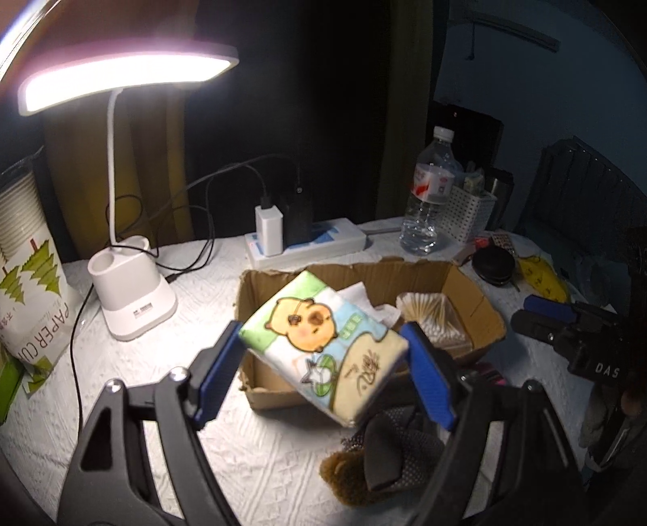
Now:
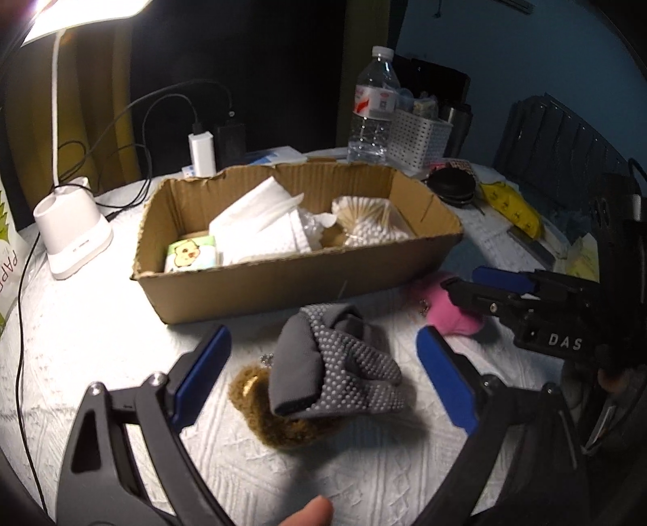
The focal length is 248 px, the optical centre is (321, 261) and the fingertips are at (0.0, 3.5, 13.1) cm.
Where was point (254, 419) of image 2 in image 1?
[341, 490]
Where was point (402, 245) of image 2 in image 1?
[457, 349]
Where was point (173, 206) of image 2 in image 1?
[251, 294]
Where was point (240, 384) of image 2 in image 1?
[333, 466]
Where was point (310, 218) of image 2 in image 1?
[382, 322]
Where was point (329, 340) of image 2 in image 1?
[407, 438]
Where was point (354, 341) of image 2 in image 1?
[423, 435]
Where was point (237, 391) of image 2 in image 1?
[330, 471]
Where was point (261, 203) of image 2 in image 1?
[344, 308]
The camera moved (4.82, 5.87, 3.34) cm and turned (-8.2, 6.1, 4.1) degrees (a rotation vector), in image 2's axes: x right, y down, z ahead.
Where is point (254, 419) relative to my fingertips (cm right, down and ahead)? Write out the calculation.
Same point in image 1: (341, 490)
Lens distortion: too large to triangulate
Depth ≈ 11.1 cm
Right of the camera ≈ -3.6 cm
Down from the camera ≈ 8.6 cm
From the fingertips = (right, down, depth) - fingertips = (-3.6, 8.6, 11.1) - (0.0, 3.5, 13.1) = (-3.6, 5.1, -2.0) cm
Between the fingers? no
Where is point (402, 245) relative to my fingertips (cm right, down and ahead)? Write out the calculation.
Same point in image 1: (457, 349)
Lens distortion: too large to triangulate
Depth ≈ 16.5 cm
Right of the camera ≈ 5.6 cm
Down from the camera ≈ -1.1 cm
From the fingertips = (right, down, depth) - fingertips = (5.6, -1.1, 16.5) - (0.0, 3.5, 13.1) = (5.6, -4.6, 3.4) cm
Between the fingers? no
